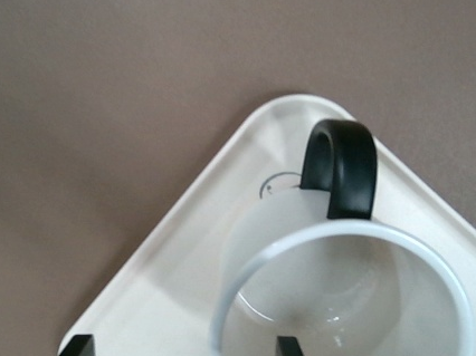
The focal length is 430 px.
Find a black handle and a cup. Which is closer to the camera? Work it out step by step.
Black handle: at (340, 153), depth: about 14.8 cm
Cup: at (375, 309), depth: about 23.0 cm
Compare the depths: 14.8 < 23.0
Closer: black handle
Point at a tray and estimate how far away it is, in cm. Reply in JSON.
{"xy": [149, 318], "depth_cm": 24.5}
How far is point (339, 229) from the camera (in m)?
0.14
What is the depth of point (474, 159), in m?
0.22
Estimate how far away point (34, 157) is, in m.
0.23
